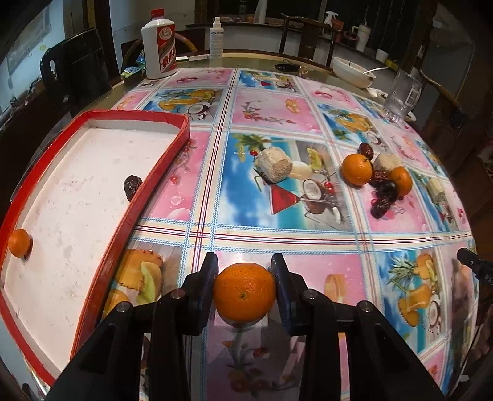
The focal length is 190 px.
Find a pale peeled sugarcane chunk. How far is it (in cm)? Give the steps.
Pixel: (273, 162)
Endpoints: (262, 150), (286, 177)
Apparent size = √((286 − 262)² + (177 − 150)²) = 36 px
Physical size ≈ 3.4 cm
Distance from the camera = focal length × physical size / apparent size = 190 × 3.4 / 36 = 17.9 cm
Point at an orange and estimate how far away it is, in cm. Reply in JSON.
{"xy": [243, 291], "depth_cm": 8.9}
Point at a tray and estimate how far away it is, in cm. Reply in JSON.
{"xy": [100, 146], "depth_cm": 18.6}
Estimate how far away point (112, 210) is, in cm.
14.3
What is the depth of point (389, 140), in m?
0.273
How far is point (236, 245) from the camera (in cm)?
14.3
